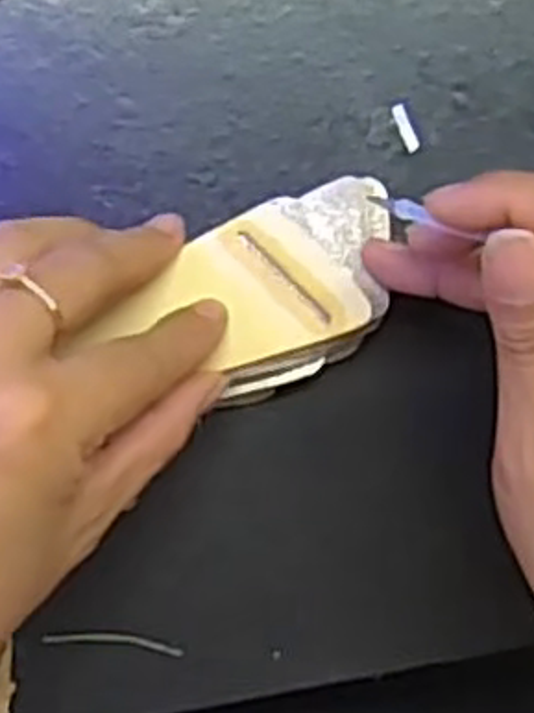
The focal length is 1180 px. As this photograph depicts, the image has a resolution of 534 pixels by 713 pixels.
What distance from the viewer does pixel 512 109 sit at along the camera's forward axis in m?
0.363

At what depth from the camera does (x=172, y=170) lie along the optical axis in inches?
14.03

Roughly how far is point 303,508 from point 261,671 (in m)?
0.048

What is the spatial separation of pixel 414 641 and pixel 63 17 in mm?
217

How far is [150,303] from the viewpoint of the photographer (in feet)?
1.088

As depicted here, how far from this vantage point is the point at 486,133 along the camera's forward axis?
0.362m

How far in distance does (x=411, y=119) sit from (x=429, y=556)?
0.438ft

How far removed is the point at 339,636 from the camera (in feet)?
1.209

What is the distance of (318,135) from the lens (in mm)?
359

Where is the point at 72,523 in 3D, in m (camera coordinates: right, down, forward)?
(-0.045, 0.038, 0.288)

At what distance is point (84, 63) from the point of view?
0.354 metres

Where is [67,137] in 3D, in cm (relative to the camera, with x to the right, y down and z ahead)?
(-6.1, -6.7, 35.4)

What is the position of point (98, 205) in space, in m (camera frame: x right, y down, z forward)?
(-0.051, -0.046, 0.355)

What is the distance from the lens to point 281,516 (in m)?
0.364

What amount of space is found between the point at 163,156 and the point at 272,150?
0.034 metres

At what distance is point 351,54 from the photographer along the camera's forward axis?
36.0 cm
